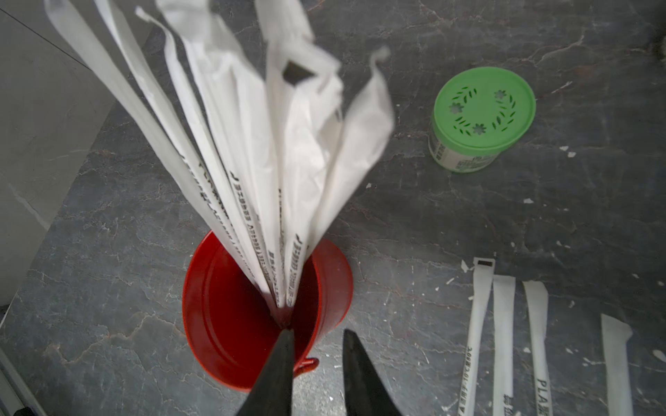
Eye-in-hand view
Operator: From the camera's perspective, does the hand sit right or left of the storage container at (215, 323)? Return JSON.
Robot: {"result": "right"}
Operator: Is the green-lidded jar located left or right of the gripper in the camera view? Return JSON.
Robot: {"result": "right"}
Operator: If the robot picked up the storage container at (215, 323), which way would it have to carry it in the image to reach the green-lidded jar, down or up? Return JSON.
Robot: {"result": "up"}
